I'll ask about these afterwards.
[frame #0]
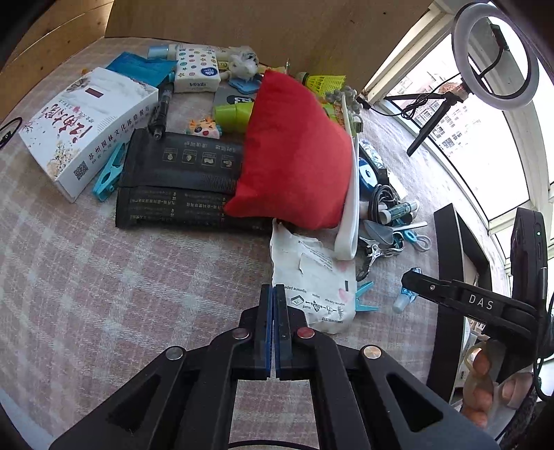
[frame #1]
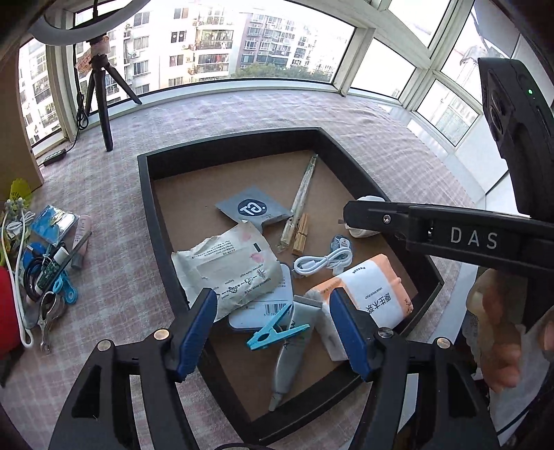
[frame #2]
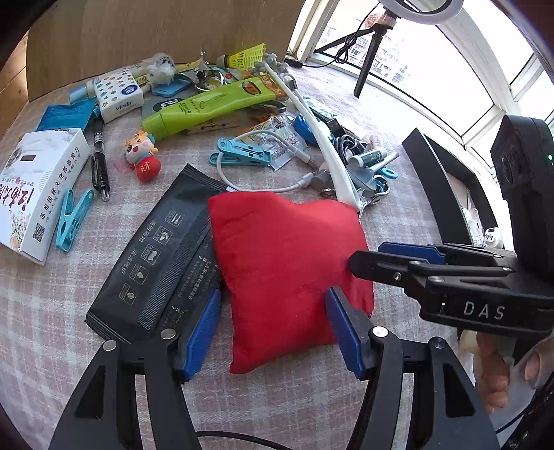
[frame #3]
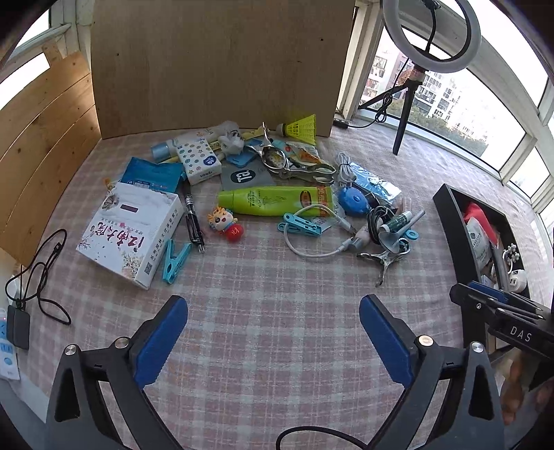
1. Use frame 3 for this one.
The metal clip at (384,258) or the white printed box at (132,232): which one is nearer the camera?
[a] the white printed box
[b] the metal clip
a
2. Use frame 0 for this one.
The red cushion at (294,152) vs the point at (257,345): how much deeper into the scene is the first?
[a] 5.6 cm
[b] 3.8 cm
a
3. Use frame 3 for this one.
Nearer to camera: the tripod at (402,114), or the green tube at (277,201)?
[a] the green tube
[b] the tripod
a
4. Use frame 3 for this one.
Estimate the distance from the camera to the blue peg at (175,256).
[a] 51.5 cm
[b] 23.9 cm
b
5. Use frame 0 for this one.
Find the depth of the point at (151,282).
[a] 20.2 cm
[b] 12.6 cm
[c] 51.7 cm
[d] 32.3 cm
b
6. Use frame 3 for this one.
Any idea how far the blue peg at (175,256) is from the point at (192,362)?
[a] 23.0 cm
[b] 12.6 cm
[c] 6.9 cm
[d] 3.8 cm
b
